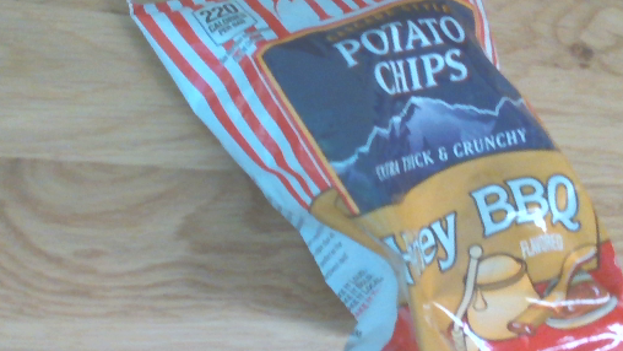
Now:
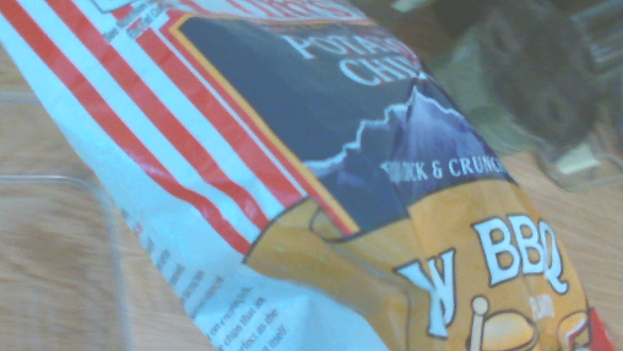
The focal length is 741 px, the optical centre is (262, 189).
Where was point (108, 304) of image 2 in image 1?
out of view
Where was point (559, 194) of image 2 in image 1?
out of view
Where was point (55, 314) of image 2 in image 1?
out of view
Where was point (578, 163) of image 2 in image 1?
out of view
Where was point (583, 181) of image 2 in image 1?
out of view
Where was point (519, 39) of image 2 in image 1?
out of view
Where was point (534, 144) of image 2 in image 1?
out of view
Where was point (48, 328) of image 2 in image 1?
out of view
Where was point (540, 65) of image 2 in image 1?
out of view
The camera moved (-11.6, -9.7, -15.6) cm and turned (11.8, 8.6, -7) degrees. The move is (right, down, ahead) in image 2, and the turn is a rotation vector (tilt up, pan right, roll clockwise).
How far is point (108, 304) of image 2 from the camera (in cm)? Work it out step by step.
Same point in image 1: out of view, so can't triangulate
Estimated depth ≈ 34.5 cm
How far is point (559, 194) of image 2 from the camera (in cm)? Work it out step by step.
Same point in image 1: out of view, so can't triangulate
Estimated depth ≈ 50.2 cm
